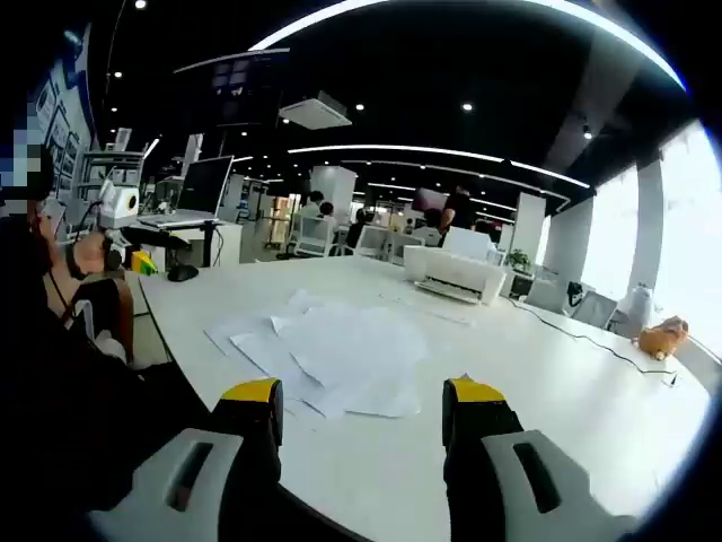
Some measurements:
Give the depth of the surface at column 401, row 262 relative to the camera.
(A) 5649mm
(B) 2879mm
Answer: B
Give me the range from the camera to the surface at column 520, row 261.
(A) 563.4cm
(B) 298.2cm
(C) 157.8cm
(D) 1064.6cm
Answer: B
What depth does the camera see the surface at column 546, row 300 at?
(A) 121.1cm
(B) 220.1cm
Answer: B
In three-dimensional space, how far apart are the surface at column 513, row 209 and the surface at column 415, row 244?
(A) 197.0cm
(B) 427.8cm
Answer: B
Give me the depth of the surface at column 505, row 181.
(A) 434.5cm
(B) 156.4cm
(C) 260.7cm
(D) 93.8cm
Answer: A
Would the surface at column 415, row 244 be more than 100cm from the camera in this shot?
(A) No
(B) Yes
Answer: B
